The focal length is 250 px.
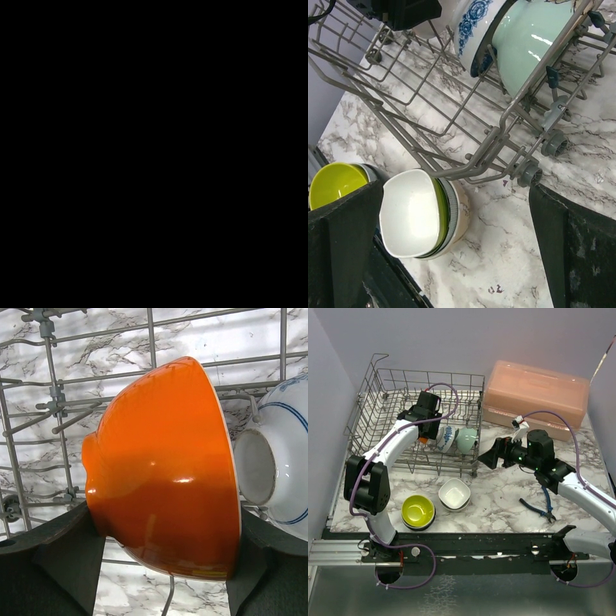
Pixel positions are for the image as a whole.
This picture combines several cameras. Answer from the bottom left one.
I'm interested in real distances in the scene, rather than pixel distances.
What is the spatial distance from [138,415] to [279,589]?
0.253ft

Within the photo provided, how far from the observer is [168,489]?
0.095 m

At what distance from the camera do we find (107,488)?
0.108 metres

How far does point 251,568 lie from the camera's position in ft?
0.253

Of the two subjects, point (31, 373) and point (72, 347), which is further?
point (31, 373)

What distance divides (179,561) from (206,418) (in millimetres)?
58

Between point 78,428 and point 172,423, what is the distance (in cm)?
23.4

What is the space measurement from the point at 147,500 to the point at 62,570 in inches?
1.48

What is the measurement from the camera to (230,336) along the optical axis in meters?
0.235

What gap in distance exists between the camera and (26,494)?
12.83 inches

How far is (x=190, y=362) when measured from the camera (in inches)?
4.07

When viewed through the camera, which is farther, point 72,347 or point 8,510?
point 8,510

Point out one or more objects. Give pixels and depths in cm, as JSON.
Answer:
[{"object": "orange bowl", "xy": [166, 469], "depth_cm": 9.5}]

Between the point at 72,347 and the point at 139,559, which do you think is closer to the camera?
the point at 139,559

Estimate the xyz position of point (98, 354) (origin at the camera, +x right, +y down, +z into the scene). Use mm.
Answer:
(-60, -118, 282)

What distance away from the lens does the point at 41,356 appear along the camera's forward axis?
30.5 cm

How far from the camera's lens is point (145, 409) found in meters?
0.103

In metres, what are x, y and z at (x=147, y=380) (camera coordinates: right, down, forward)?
(-0.003, -0.035, 0.110)
